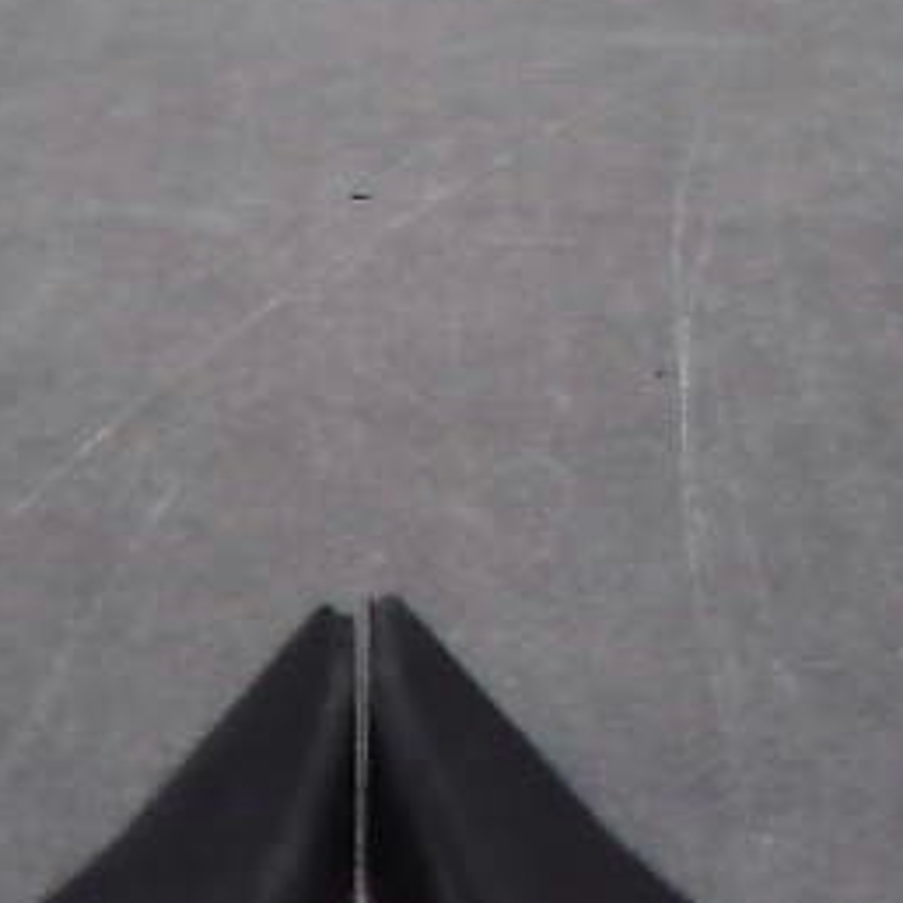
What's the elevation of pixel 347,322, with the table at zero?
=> approximately 0.0 inches
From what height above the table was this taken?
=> approximately 8.4 inches
